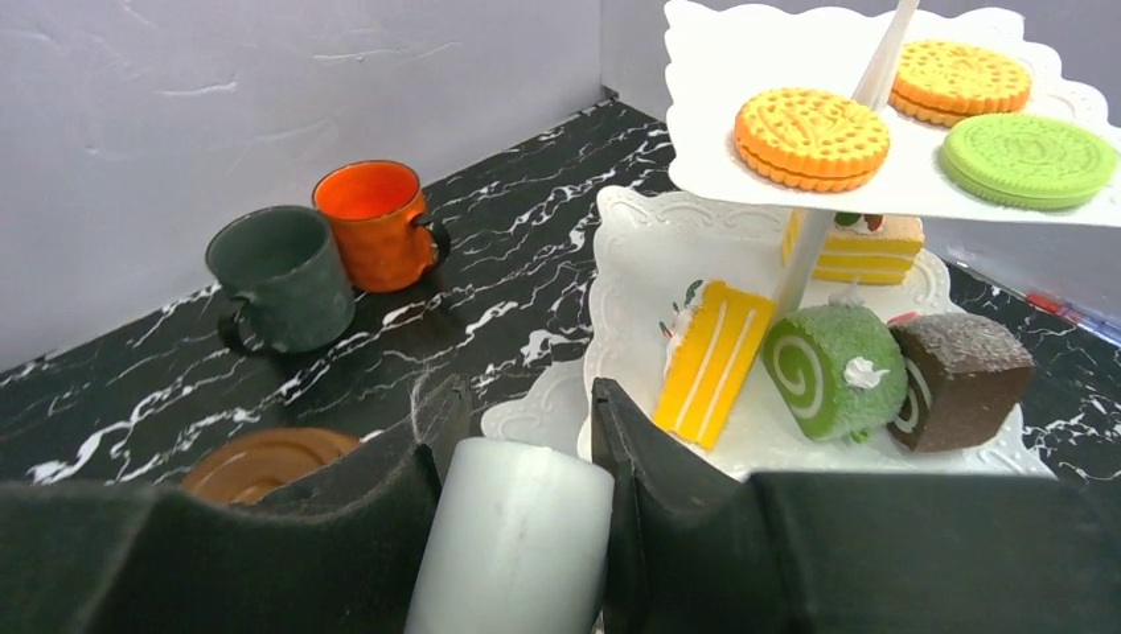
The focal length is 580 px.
Question: With col = int(2 * x / width), which index would the brown saucer at 270,456 get, column 0 or column 1?
a: column 1
b: column 0
Answer: b

Question: Which half of the photo should I crop off to remove the dark cup at 286,250, right or left?
a: left
b: right
Answer: a

